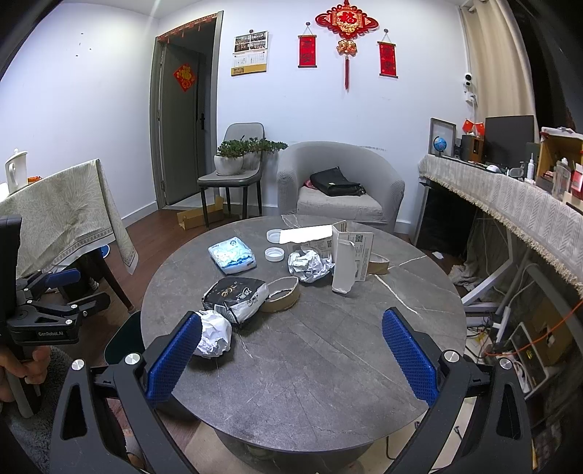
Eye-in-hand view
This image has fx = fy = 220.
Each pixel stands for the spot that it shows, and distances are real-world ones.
[request] What is the Euclidean distance between point (222, 132) and point (304, 419)? Tell me briefly.
[reply] The estimated distance from point (304, 419) to point (222, 132) is 202.7cm.
[request] distance from point (306, 100) to point (353, 270)? Tell me briefly.
[reply] Going straight from point (306, 100) to point (353, 270) covers 165.8cm.
[request] Tell me how far into the scene point (241, 150) sits, measured from the camera. Tell me briefly.
[reply] The z-distance from the camera to point (241, 150) is 141.6cm.
[request] Depth ordering question: point (353, 270) in front of point (222, 132) relative to the camera?
[reply] yes
